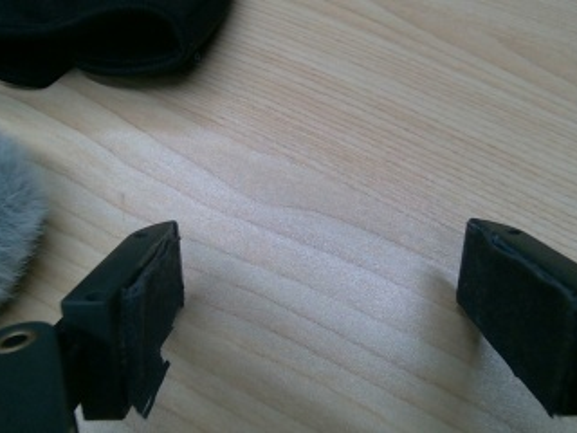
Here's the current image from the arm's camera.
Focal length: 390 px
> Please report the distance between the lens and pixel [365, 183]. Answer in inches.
approx. 4.9 in
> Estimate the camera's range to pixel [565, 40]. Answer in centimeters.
approx. 16.2 cm
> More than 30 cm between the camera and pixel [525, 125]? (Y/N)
N
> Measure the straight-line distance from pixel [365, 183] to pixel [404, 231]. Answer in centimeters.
approx. 2.0 cm
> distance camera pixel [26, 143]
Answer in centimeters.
approx. 13.1 cm
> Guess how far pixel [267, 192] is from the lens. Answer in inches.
approx. 4.8 in
